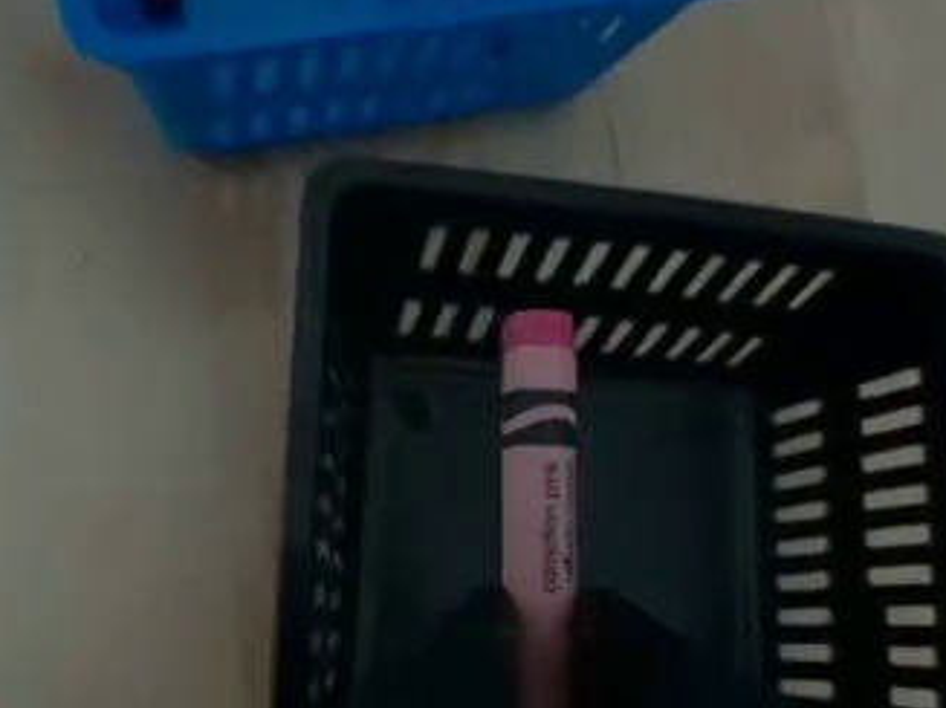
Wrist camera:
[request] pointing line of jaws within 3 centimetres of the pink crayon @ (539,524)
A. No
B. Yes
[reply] B.
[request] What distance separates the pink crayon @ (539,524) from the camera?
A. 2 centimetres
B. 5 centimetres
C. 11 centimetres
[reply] C.
